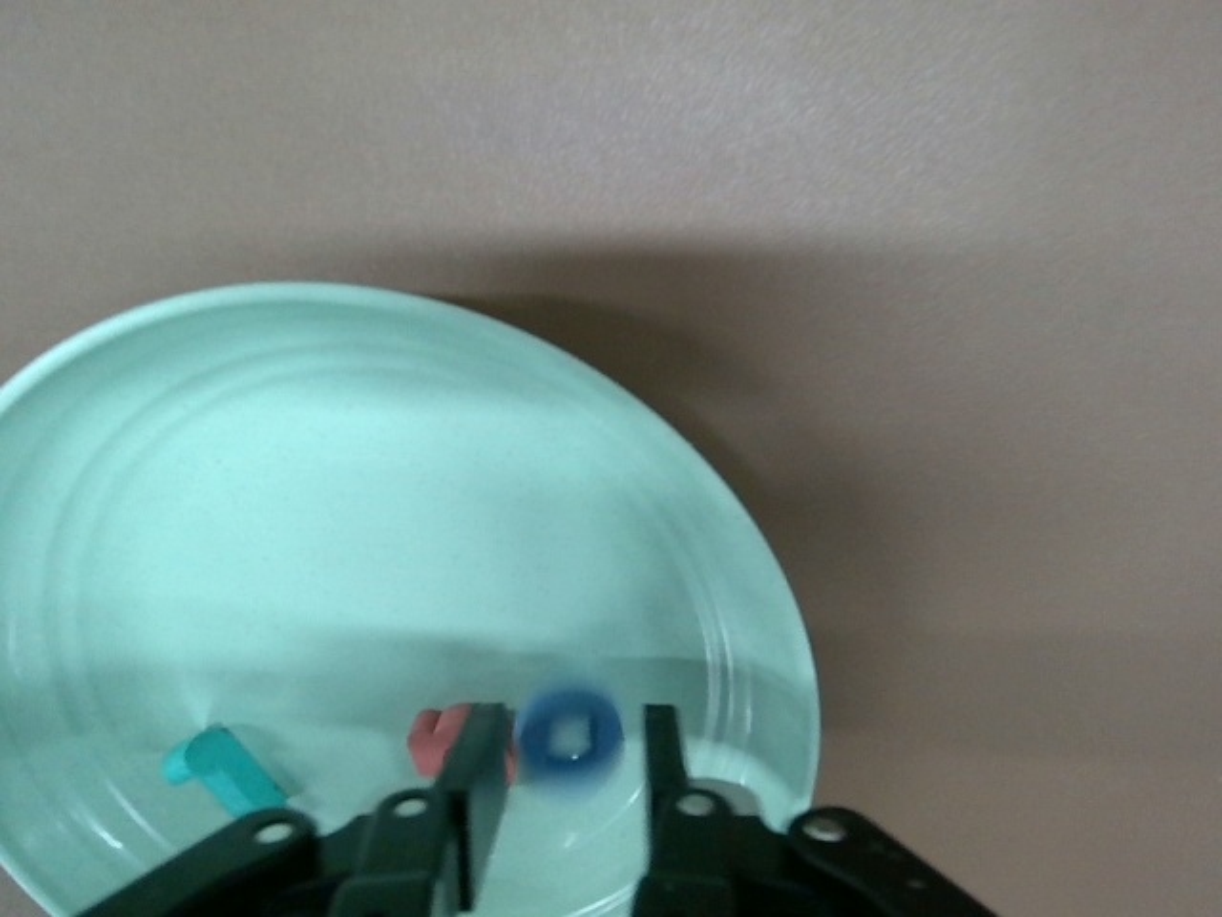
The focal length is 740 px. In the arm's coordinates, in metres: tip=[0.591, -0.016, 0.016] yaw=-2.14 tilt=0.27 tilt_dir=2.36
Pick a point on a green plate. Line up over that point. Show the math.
Green plate: at (344, 497)
Where the gripper would land: (574, 719)
Error right in the picture ≈ -0.050 m
Error up in the picture ≈ 0.052 m
Picture right, in the arm's axes = (cos(yaw), sin(yaw)) = (cos(-2.14), sin(-2.14)) = (-0.539, -0.842)
Picture up, in the arm's axes = (-sin(yaw), cos(yaw)) = (0.842, -0.539)
Move = error right · picture right + error up · picture up = -0.050 · (-0.539, -0.842) + 0.052 · (0.842, -0.539) = (0.071, 0.014) m
Goal = tip + move = (0.591, -0.016) + (0.071, 0.014) = (0.662, -0.002) m
Length of the move = √(0.071² + 0.014²) = 0.072 m
Lined up already (within 0.02 m)? 0.072 ≥ 0.02, so no
